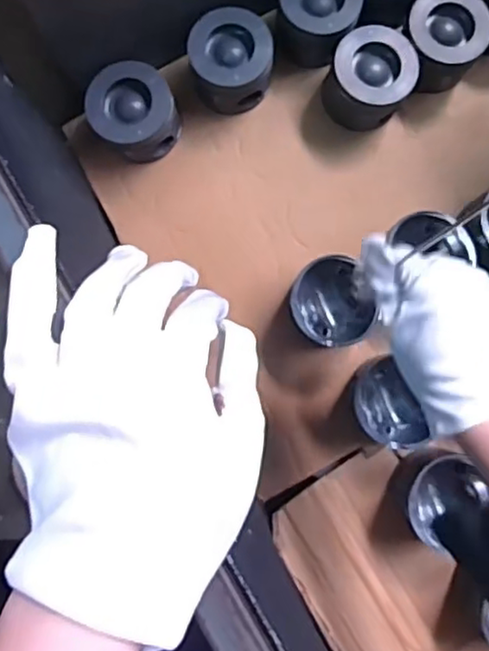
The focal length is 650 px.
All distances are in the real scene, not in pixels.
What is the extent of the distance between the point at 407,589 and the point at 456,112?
0.49m

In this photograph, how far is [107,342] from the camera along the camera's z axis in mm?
284

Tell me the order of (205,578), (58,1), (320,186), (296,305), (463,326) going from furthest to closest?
1. (320,186)
2. (296,305)
3. (58,1)
4. (463,326)
5. (205,578)

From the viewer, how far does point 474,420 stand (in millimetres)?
419

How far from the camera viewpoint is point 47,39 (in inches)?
21.53

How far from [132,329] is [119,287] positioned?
23 mm

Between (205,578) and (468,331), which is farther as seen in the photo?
(468,331)

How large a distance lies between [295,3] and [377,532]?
0.53 m

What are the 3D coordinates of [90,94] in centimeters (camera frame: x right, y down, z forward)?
(-15.2, -22.8, 61.7)

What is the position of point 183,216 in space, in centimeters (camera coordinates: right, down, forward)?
(-6.5, -11.9, 68.6)

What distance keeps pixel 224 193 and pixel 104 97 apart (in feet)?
0.51

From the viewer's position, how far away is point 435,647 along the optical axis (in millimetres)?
661

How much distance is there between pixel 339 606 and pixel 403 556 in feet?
0.26

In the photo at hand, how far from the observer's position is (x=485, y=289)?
464 mm

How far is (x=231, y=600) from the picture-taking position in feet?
0.95

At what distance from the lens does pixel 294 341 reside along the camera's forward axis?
66.9 centimetres

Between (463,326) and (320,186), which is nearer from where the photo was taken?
(463,326)

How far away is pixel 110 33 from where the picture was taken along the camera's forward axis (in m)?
0.57

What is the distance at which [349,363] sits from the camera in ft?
2.20

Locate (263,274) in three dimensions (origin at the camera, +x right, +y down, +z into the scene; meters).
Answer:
(0.019, -0.056, 0.669)

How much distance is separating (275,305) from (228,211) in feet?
0.36

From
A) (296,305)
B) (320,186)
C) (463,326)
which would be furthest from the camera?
(320,186)
